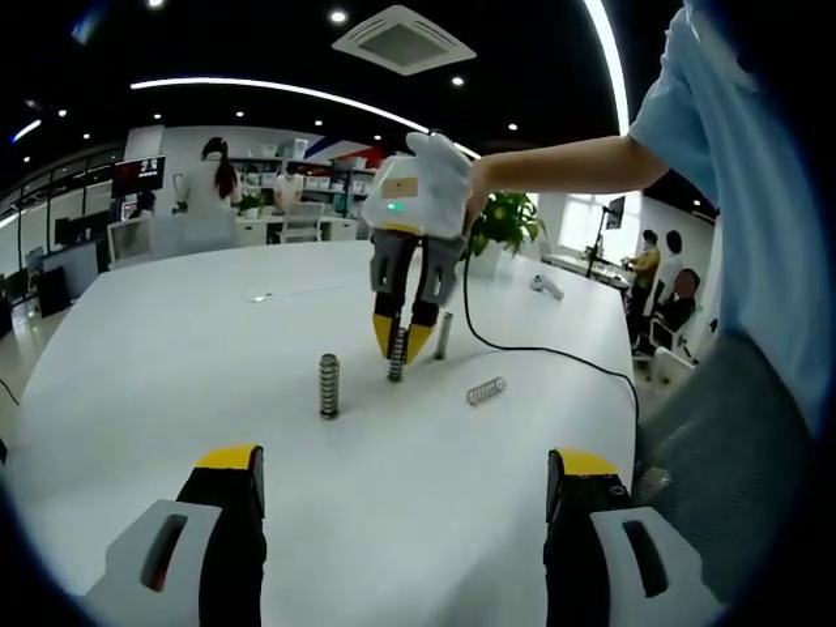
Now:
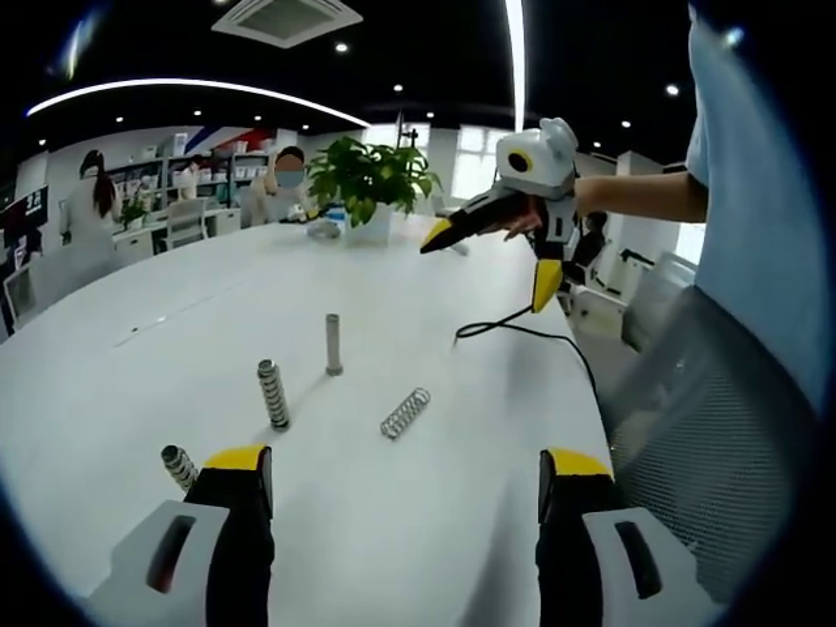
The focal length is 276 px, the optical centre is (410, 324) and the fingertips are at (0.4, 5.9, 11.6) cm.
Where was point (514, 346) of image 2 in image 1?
[580, 377]
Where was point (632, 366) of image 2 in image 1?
[671, 399]
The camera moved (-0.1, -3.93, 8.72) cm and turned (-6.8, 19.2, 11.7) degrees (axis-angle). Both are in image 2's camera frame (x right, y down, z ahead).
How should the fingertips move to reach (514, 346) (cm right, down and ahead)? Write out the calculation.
Match in image 1: (580, 377)
Lens distortion: too large to triangulate
Depth by eye ≈ 33.0 cm
Right of the camera ≈ 13.0 cm
Down from the camera ≈ 2.8 cm
From the fingertips = (right, down, depth) − fingertips = (13.0, 2.8, 33.0) − (0.4, 5.9, 11.6) = (12.6, -3.1, 21.4) cm
Between the fingers? no
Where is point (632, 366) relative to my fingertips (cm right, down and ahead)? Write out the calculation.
Match in image 1: (671, 399)
Lens distortion: too large to triangulate
Depth by eye ≈ 22.0 cm
Right of the camera ≈ 23.6 cm
Down from the camera ≈ 4.4 cm
From the fingertips = (right, down, depth) − fingertips = (23.6, 4.4, 22.0) − (0.4, 5.9, 11.6) = (23.2, -1.5, 10.4) cm
Between the fingers? no
